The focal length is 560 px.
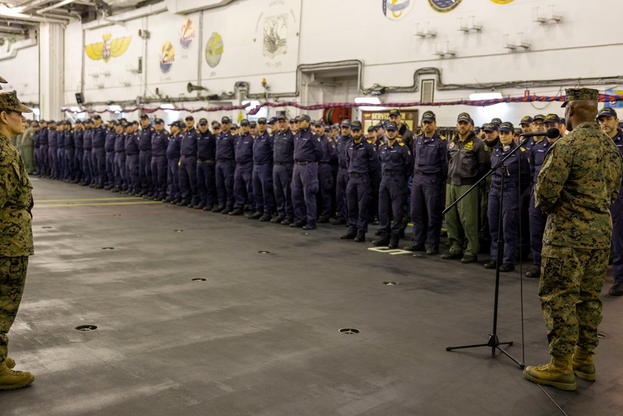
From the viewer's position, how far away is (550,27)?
32.9 feet

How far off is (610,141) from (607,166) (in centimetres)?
18

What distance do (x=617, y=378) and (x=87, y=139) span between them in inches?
587

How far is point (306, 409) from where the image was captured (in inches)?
117

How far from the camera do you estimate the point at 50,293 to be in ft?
16.8

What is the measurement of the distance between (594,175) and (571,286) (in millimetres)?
663

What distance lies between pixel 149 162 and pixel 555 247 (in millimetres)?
11557

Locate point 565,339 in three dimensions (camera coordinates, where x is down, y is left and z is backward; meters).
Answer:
(0.78, -1.51, -3.32)

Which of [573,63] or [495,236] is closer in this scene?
[495,236]

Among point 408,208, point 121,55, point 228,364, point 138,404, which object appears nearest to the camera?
point 138,404

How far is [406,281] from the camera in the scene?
6.06 m

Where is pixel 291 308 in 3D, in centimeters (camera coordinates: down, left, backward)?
(86, 17, -486)

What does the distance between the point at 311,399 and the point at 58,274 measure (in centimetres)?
379

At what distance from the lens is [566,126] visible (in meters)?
3.55

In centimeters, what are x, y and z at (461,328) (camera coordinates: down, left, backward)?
(96, -119, -449)

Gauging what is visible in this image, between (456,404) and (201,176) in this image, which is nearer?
(456,404)

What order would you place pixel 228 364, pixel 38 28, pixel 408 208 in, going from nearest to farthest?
1. pixel 228 364
2. pixel 408 208
3. pixel 38 28

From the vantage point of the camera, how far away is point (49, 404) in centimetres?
295

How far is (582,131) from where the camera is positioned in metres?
3.35

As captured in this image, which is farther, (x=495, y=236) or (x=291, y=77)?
(x=291, y=77)

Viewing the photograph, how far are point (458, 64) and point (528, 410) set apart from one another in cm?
960

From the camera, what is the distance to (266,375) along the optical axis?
134 inches

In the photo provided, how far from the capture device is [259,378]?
11.0ft
